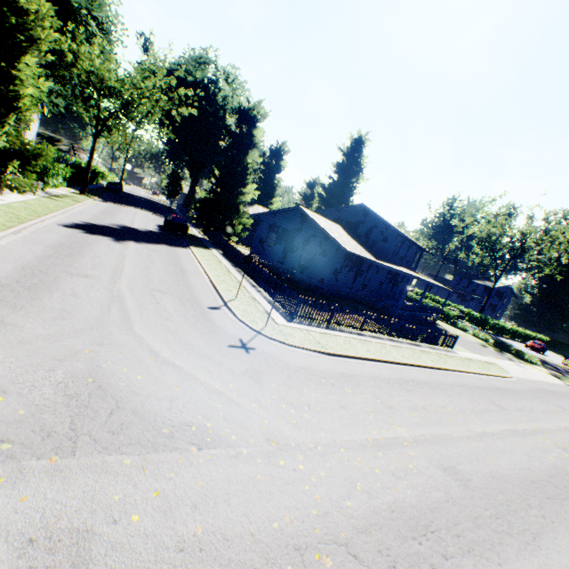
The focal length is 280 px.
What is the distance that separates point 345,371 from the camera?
1078 cm

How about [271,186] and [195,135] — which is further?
[271,186]

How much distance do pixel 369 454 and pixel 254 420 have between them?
9.15ft

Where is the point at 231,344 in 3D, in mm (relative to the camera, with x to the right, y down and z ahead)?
(-1755, 1991, 9438)

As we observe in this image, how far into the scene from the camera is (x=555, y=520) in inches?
264

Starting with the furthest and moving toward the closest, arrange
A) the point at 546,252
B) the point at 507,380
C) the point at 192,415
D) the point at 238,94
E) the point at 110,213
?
1. the point at 238,94
2. the point at 546,252
3. the point at 110,213
4. the point at 507,380
5. the point at 192,415

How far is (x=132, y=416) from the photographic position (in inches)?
205

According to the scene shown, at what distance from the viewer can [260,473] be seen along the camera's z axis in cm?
502

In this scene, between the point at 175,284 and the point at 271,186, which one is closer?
the point at 175,284

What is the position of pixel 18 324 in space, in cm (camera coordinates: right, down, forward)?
(-610, 93, 652)

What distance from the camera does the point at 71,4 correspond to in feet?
94.8

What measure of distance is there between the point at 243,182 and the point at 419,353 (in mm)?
23631

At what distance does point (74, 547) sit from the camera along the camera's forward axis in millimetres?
3201

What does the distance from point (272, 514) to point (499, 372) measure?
22.2 meters

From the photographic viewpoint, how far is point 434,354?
1823cm

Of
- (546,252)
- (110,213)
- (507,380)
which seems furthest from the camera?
(546,252)

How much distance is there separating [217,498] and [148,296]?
8.27 m

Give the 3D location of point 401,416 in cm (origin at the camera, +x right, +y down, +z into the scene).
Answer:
(365, 413, 889)

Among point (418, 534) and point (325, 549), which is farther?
point (418, 534)

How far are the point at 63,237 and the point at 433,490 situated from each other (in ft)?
58.3

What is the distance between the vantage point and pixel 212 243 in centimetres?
3266

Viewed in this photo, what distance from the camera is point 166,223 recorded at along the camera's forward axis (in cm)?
3017

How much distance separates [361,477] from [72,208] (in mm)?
26478
